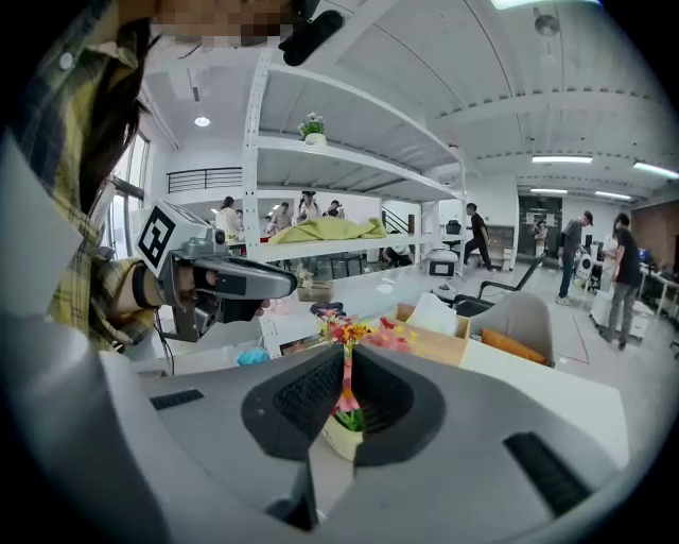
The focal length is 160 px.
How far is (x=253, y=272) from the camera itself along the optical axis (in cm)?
15.1

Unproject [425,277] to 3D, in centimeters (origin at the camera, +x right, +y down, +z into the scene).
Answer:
(77.6, 9.5, 139.8)

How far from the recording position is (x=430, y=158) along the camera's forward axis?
136.4 cm

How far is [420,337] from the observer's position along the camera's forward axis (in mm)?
360

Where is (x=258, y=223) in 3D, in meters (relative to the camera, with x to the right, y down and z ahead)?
(-0.293, -0.152, 0.503)

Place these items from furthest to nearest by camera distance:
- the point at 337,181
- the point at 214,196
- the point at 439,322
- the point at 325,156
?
the point at 214,196 > the point at 337,181 > the point at 325,156 > the point at 439,322

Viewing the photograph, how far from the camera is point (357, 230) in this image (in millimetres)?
798

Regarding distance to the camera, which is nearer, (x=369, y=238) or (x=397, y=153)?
(x=369, y=238)

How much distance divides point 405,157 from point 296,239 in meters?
1.490

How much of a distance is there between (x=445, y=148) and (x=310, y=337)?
1.796 m

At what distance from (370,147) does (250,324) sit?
6.393 ft

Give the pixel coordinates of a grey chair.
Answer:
[530,318]

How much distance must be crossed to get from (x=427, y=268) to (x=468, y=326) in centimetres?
117.9

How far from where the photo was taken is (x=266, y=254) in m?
0.546

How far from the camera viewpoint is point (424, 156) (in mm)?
1341

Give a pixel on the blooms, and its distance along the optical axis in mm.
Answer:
[361, 332], 192 mm

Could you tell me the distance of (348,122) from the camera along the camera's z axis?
0.883m

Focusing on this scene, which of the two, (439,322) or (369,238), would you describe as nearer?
(439,322)

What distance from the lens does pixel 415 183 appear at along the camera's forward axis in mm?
1006
